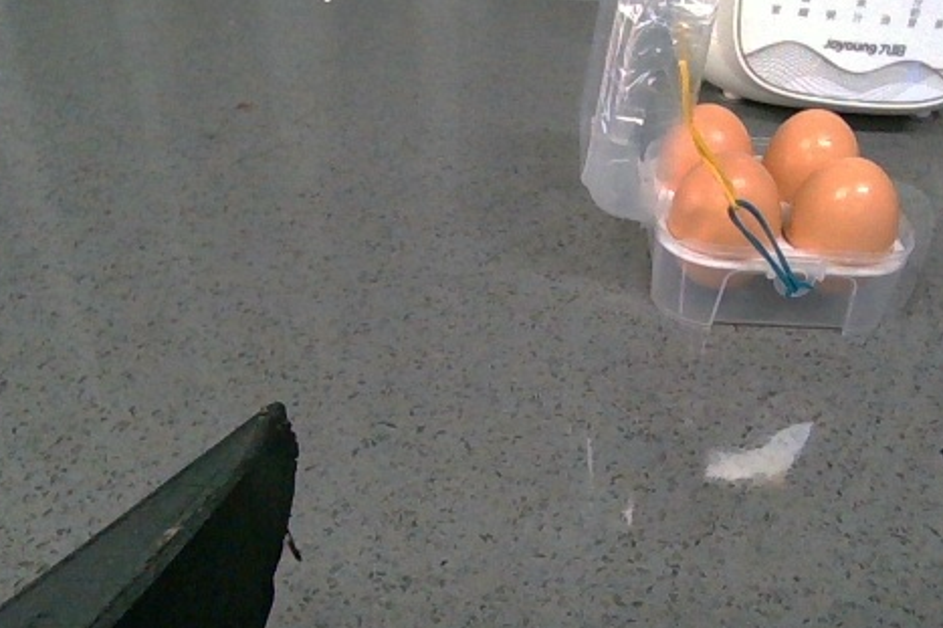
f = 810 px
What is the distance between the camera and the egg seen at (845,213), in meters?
The egg seen at (845,213) sits about 0.300m away.
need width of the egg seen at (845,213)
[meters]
My estimate is 0.039m.
